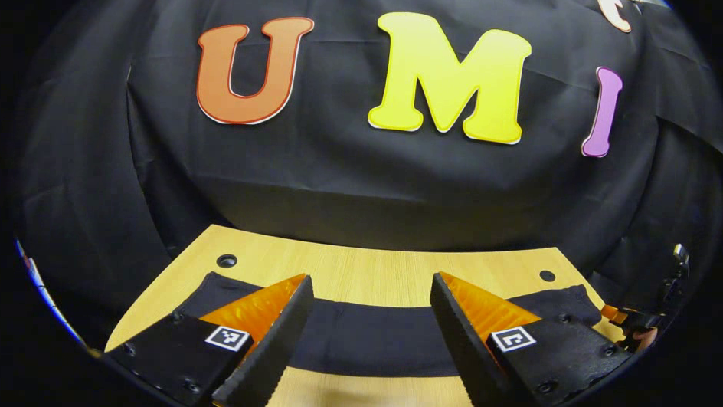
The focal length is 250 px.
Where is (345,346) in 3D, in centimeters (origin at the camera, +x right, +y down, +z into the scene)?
(-3.2, 27.3, 34.5)

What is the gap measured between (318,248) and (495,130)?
1.742ft

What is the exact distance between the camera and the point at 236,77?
443 mm

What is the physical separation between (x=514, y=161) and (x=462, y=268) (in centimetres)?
32.4

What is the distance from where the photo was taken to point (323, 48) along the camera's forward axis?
1.342ft

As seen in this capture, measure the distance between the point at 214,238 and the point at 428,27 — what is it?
78.6 centimetres

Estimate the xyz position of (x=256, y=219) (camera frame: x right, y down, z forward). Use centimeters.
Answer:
(-28.1, 5.4, 61.7)

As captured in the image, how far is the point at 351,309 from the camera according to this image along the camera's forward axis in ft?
1.413

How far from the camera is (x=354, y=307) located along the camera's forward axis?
434 mm

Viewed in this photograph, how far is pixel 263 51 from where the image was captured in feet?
1.364

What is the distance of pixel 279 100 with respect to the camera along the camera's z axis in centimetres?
46.5

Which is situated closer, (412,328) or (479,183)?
(412,328)

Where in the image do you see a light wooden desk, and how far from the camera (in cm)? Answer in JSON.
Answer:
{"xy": [365, 268], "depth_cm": 55.7}

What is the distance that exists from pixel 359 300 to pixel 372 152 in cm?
34.6

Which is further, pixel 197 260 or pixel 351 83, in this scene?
pixel 197 260

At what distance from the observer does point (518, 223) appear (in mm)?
574

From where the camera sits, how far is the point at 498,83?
0.399 meters

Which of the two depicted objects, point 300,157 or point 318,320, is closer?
point 318,320
